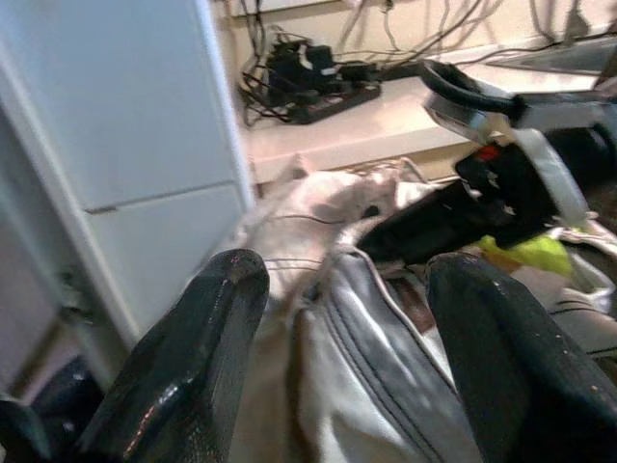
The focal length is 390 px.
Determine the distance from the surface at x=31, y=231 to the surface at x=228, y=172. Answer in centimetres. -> 17.5 cm
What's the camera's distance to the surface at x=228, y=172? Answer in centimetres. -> 31.6 cm
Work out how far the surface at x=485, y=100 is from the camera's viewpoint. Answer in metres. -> 0.163 m
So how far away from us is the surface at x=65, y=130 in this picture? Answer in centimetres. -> 27.0 cm
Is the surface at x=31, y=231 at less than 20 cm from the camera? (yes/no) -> No
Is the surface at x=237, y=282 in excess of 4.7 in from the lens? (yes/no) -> No
